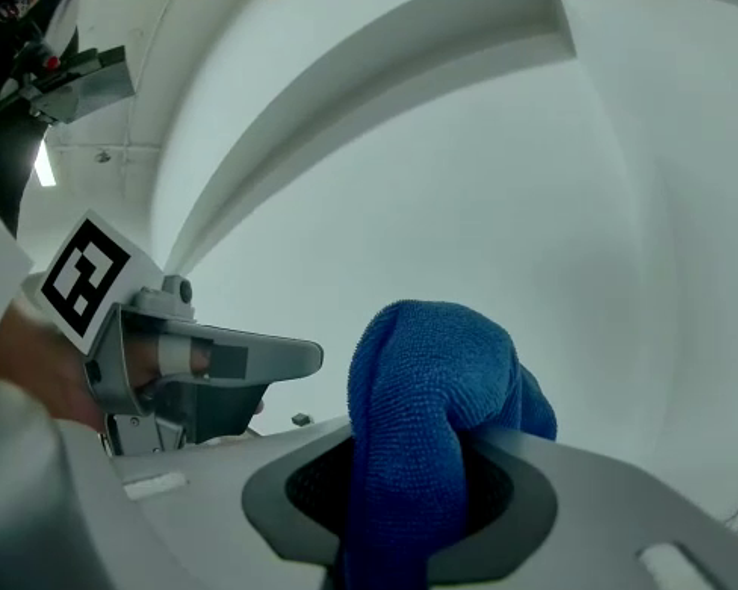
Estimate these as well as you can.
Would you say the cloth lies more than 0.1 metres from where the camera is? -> nope
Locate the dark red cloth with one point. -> not in the image
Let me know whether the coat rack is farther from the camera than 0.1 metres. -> not found
